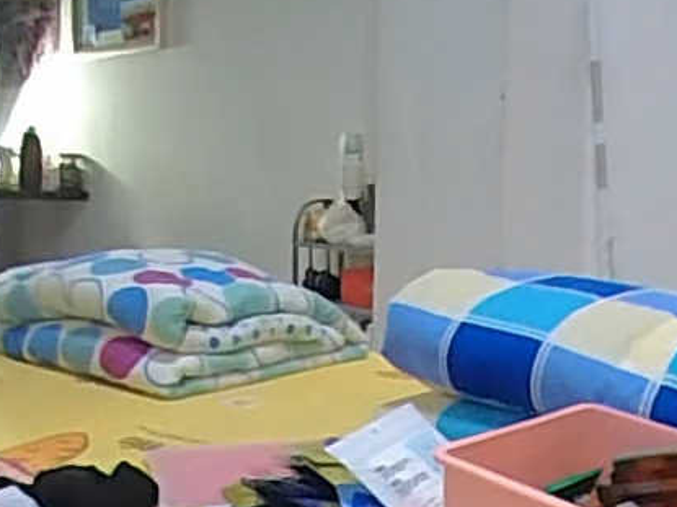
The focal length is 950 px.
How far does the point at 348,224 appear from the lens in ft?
9.344

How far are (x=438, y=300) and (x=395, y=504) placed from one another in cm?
33.2

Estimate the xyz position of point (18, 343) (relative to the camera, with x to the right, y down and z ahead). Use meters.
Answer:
(-0.531, 0.149, 1.658)

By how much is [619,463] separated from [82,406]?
0.822 m

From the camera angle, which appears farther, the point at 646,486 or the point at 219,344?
the point at 219,344

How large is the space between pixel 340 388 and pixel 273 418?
0.163m

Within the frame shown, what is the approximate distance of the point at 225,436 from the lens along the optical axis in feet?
4.585

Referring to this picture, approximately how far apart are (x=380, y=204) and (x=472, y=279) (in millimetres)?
1797

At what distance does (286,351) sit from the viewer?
1577 millimetres

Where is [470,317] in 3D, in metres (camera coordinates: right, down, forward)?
(0.141, 0.068, 1.015)

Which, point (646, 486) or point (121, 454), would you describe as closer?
point (646, 486)

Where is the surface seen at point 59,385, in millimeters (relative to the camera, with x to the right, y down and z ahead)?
(-423, 201, 1509)

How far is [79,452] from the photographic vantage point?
3.955 feet

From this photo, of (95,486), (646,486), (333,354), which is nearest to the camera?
(646,486)

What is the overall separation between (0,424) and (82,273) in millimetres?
346

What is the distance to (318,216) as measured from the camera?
9.450 ft

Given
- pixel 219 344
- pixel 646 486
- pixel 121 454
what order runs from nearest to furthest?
pixel 646 486 → pixel 121 454 → pixel 219 344

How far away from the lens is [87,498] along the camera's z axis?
0.949 m

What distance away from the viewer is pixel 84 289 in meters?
1.607

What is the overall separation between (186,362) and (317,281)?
1.528m

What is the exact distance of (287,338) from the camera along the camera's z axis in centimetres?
158.5

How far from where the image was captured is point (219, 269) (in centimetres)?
164.2

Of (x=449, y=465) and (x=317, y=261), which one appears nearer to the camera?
(x=449, y=465)
